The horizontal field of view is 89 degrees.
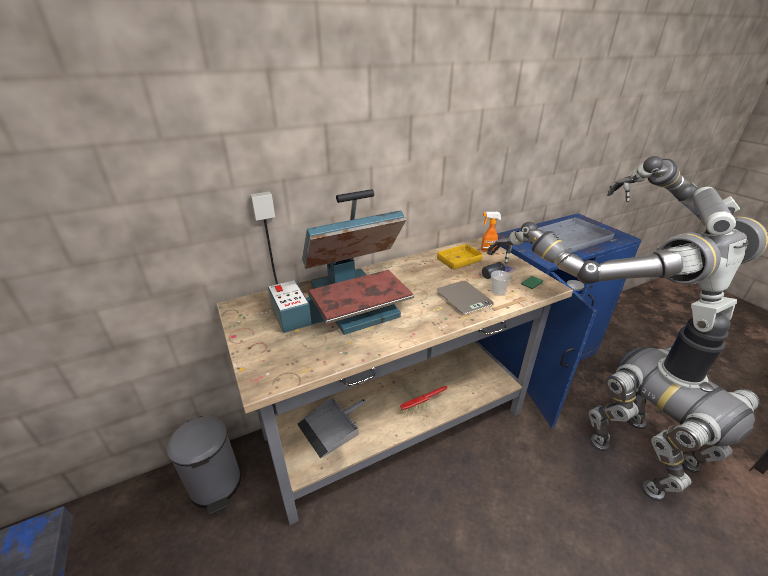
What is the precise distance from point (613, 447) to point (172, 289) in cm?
236.4

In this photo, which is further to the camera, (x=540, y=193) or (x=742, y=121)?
(x=742, y=121)

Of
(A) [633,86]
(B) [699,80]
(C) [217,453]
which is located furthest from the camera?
(B) [699,80]

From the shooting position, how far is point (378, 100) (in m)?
1.635

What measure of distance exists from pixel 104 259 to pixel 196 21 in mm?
889

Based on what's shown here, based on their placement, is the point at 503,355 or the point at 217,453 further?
the point at 503,355

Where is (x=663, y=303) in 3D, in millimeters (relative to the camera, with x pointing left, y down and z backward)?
(-2354, 131, -3297)

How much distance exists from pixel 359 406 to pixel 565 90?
1.976m

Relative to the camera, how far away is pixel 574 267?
159.5 cm

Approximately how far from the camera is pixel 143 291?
157.6 centimetres

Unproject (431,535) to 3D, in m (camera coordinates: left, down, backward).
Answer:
(-0.215, 1.119, -1.769)

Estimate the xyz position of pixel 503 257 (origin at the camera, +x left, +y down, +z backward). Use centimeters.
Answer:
(-63.9, -16.3, -209.5)

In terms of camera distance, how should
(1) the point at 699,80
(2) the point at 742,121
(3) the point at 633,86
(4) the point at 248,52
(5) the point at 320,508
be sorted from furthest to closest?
(2) the point at 742,121 → (1) the point at 699,80 → (3) the point at 633,86 → (5) the point at 320,508 → (4) the point at 248,52

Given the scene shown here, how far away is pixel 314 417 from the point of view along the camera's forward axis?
2011 mm

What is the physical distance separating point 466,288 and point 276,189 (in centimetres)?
94.0

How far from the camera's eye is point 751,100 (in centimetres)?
291.3

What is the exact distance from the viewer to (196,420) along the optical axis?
6.041ft

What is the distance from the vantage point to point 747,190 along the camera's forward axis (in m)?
3.136

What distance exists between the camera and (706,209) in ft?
4.886

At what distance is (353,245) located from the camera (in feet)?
5.097

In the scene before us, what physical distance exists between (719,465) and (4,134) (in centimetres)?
333.3

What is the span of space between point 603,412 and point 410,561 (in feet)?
3.959

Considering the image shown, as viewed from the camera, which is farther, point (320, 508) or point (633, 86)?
point (633, 86)
